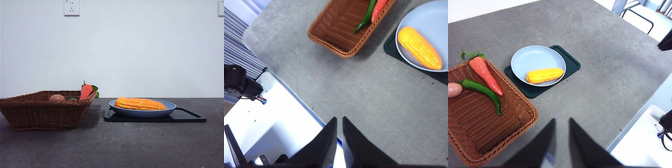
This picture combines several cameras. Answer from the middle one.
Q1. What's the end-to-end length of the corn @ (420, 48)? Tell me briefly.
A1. The estimate for the length of the corn @ (420, 48) is 5.3 inches.

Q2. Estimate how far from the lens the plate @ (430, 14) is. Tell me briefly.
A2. The plate @ (430, 14) is at a depth of 16.9 inches.

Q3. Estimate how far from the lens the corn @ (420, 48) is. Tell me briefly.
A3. From where the picture was taken, the corn @ (420, 48) is about 14.7 inches away.

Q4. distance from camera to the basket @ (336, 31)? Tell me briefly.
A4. The distance from the camera to the basket @ (336, 31) is 21.2 inches.

